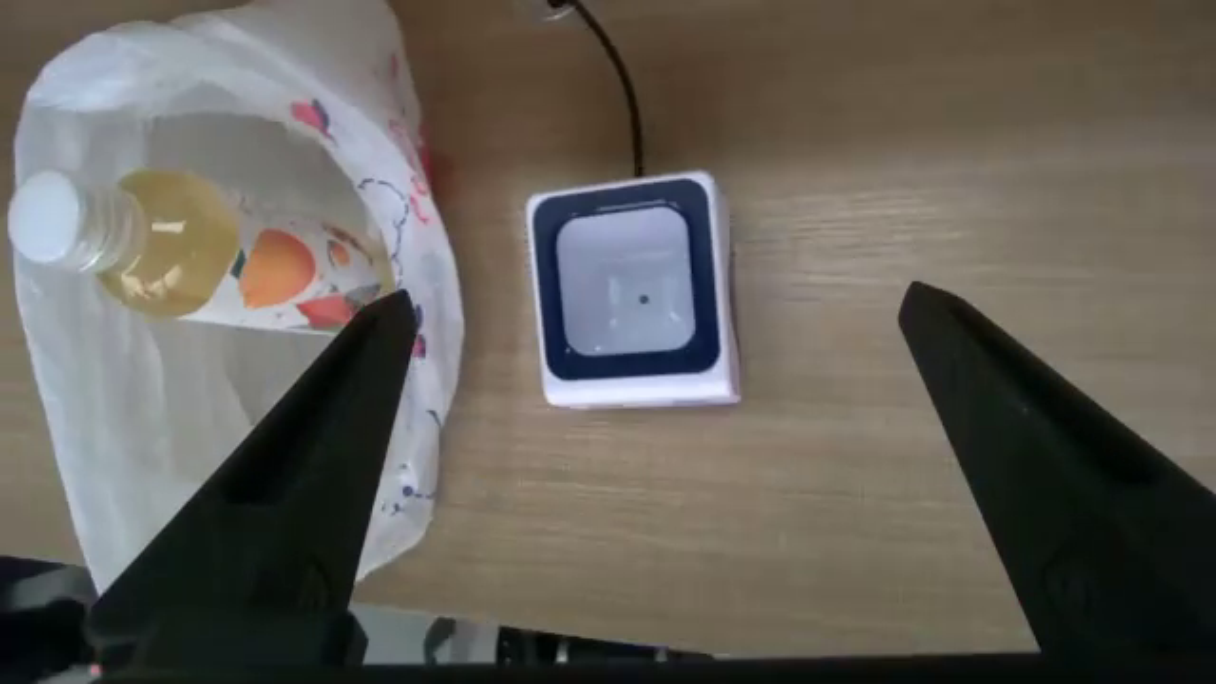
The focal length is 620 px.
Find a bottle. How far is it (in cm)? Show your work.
Pixel: (181, 257)
Endpoints: (192, 318), (207, 180)
Apparent size = √((207 - 192)² + (318 - 180)²) = 139 px
Physical size ≈ 6.3 cm
Depth = focal length × physical size / apparent size = 620 × 6.3 / 139 = 28.1 cm
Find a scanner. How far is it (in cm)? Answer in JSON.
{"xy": [633, 287], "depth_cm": 29.7}
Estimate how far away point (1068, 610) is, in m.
0.076
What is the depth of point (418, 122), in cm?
36.7
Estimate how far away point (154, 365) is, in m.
0.365
